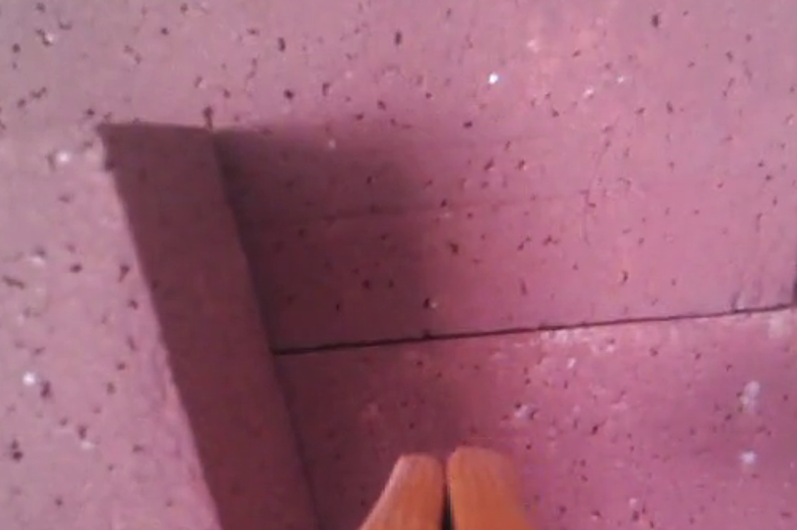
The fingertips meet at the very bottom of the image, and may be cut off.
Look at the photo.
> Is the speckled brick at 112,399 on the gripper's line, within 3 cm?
no
